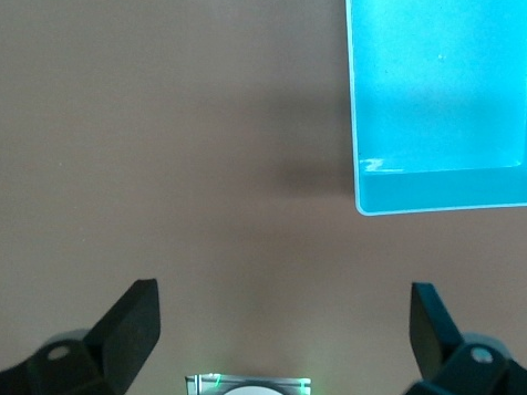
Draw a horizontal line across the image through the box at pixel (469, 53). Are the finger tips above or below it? Below
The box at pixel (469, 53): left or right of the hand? Right
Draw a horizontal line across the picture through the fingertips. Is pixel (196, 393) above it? No
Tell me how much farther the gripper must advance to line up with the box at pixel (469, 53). 378mm
